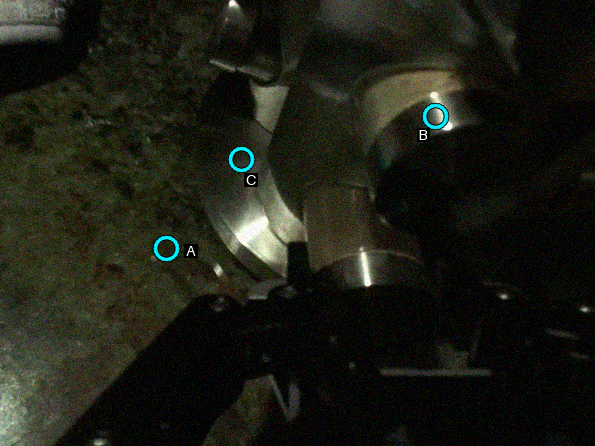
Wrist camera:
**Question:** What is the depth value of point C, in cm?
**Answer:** The depth is 22.7cm.

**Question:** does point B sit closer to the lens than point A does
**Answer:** Yes.

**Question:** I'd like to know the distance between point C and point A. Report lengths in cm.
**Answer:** 6.1cm

